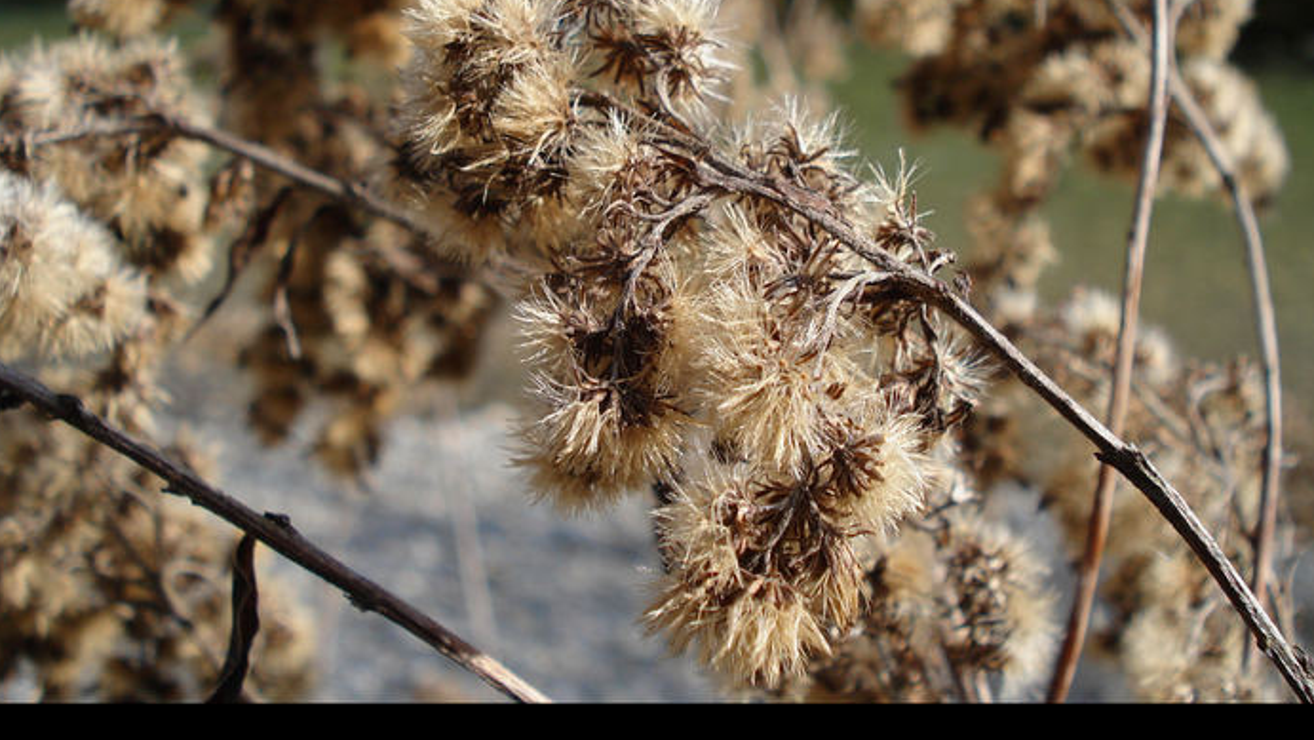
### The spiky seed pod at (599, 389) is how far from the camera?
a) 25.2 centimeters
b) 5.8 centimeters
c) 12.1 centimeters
c

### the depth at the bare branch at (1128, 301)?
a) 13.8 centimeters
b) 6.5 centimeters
a

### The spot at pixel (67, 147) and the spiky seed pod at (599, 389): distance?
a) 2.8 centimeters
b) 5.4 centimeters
b

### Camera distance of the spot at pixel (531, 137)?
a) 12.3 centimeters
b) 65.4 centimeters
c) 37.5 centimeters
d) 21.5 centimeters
a

